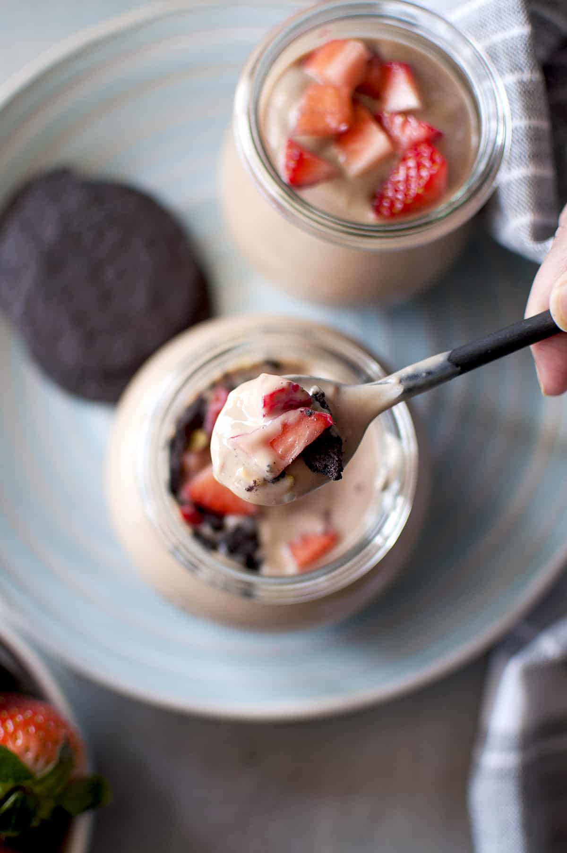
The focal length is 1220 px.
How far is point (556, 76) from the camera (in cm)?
33.6
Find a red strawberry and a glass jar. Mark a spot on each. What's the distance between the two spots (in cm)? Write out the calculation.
Red strawberry: at (412, 182), depth ≈ 31.4 cm
Glass jar: at (161, 512), depth ≈ 31.2 cm
Gap in the image plane ≈ 10.6 cm
Depth gap = 31.4 - 31.2 = 0.2 cm
Straight-line distance = sqrt(gap in the image plane^2 + depth gap^2) = sqrt(10.6^2 + 0.2^2) = 10.6 cm
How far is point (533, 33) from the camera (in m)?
0.326
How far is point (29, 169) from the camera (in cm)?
37.0
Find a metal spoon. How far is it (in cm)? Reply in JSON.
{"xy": [412, 382], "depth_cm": 27.4}
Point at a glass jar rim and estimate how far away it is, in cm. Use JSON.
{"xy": [165, 500], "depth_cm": 31.2}
